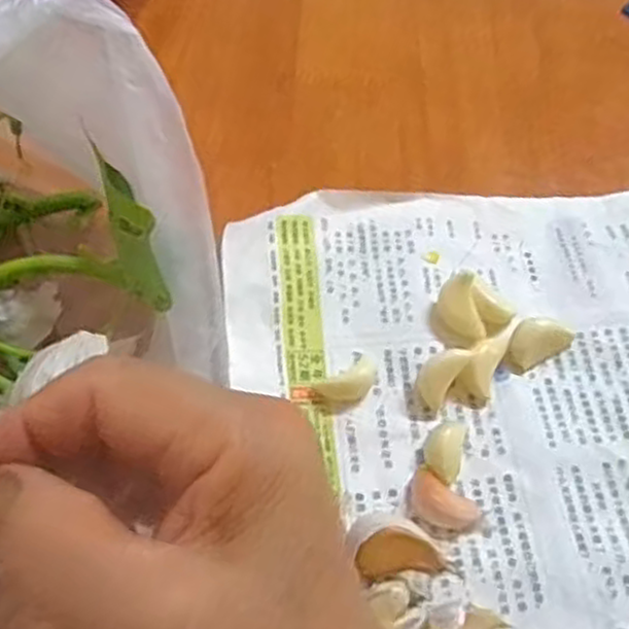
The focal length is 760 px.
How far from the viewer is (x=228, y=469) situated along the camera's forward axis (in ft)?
0.574

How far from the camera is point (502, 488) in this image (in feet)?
1.039

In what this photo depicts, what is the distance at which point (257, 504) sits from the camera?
0.174 m

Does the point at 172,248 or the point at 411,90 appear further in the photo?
the point at 411,90

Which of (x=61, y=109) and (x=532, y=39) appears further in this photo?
(x=532, y=39)

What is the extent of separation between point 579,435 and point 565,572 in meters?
0.059

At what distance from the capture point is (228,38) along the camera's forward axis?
0.452m

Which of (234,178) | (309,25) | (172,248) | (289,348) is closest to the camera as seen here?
(172,248)

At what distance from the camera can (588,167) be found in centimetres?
40.9

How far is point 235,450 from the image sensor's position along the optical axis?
0.577ft

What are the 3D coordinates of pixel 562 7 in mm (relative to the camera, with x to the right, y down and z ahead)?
(162, -201, 480)

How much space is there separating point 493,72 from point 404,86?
0.058m

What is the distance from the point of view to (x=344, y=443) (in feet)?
1.059

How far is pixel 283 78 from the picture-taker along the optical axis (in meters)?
0.436

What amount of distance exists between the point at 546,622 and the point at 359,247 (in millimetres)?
176

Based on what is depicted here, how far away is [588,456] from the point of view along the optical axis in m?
0.323

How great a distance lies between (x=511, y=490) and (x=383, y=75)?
0.250 m

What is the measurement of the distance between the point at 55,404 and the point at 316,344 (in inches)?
6.52

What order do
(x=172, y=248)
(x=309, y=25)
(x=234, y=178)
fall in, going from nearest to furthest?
(x=172, y=248), (x=234, y=178), (x=309, y=25)

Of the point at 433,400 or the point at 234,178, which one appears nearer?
the point at 433,400

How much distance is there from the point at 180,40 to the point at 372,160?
0.462ft

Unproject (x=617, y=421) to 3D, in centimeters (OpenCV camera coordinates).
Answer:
(13.4, 4.7, 33.2)

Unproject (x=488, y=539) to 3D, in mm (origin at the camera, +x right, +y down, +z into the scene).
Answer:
(70, 90, 306)
